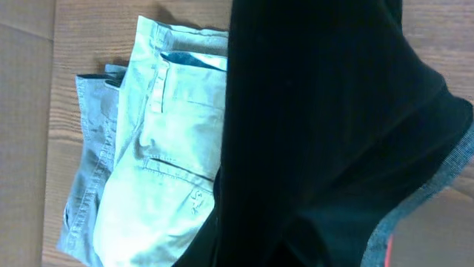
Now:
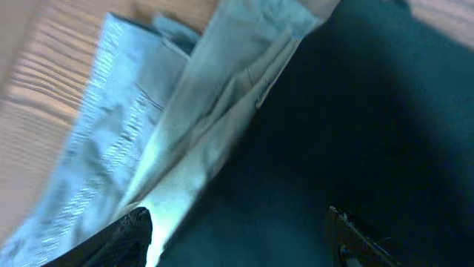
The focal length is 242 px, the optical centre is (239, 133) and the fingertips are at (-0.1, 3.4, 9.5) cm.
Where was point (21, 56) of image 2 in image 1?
[49, 112]
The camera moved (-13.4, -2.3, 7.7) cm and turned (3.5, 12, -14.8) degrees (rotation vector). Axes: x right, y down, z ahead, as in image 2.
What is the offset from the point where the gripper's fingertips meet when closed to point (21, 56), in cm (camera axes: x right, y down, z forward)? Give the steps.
In image 1: (49, 112)
Lens distortion: small
Without the rotation = (49, 112) rotated by (-3.5, -12, 14.8) degrees = (-34, 59)
Shift in x = -34 − 21 = -55 px
Pixels from centre = -34 − 239 = -273 px
Depth = (focal length × move right − pixels from centre × move ahead) ÷ shift = (242 × (-13.4) − (-273) × 7.7) ÷ (-55) = (-3242.8 − (-2102.1)) ÷ (-55) = -1140.7 ÷ (-55) = 20.7 cm
Right of the camera ≈ -18.9 cm
Down from the camera ≈ -6.7 cm
Offset = (right, down, depth) − fingertips = (-18.9, -6.7, 20.7) − (-0.1, 3.4, 9.5) = (-18.8, -10.1, 11.2) cm
Between the fingers? no
